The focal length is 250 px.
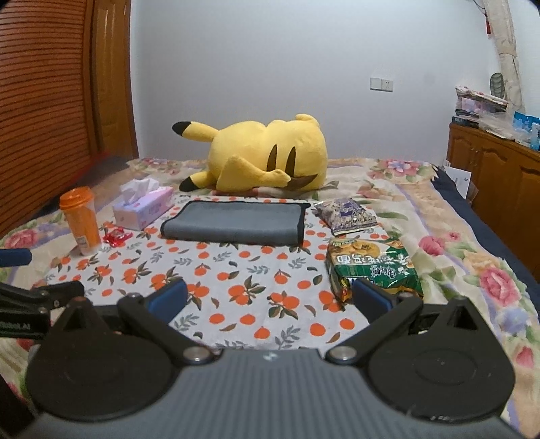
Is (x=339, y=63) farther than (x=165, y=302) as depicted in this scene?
Yes

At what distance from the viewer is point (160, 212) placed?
606 mm

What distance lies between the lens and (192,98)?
171.0 centimetres

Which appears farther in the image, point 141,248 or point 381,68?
point 381,68

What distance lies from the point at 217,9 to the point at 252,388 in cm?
212.6

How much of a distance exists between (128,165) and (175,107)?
100.7 centimetres

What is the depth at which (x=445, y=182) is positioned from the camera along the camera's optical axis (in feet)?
2.742

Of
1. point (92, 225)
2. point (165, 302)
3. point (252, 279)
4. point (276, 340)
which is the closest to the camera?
point (165, 302)

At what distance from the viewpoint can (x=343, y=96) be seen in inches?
61.21

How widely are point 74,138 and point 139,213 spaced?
26.53 inches

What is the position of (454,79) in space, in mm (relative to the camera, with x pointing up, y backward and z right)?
(1086, -1285, 1394)

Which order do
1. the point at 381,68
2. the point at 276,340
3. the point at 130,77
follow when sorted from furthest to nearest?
the point at 130,77 > the point at 381,68 > the point at 276,340

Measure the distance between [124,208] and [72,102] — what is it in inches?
27.69

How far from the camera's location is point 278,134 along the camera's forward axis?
2.446 ft

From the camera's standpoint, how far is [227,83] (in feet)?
5.335

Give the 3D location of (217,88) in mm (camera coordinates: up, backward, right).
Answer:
(992, -1656, -402)

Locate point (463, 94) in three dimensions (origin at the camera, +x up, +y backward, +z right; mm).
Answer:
(929, -1245, 1403)

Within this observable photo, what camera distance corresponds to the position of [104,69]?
4.327ft

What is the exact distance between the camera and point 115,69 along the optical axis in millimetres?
1436

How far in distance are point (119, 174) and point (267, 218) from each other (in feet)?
2.464

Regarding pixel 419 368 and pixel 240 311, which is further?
pixel 240 311

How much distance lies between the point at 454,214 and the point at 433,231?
176mm

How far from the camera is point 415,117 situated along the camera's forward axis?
1509mm
